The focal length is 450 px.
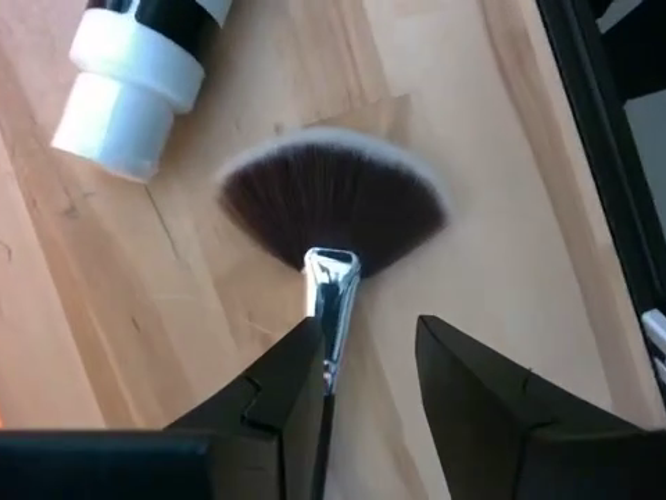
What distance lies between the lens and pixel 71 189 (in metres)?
0.136

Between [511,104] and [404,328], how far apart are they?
0.087 meters

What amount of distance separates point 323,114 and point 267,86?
0.067 feet

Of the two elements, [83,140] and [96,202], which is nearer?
[83,140]

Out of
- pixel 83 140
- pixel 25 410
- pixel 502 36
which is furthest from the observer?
pixel 502 36

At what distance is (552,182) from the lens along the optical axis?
0.526ft

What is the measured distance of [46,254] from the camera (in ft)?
0.442

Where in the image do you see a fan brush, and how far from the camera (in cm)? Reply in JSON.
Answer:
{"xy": [332, 209], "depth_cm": 13.8}

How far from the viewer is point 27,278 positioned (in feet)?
0.439

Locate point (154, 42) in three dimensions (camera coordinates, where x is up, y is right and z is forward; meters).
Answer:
(0.052, -0.045, 0.113)

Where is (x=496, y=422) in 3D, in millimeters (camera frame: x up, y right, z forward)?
(-26, 24, 67)

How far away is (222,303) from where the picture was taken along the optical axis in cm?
14.2

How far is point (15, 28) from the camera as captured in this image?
134mm

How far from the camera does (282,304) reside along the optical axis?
0.145 m

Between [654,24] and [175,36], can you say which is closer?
[175,36]

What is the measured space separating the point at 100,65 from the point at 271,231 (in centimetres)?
6.3

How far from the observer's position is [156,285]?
139 millimetres

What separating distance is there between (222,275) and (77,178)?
5.3 centimetres
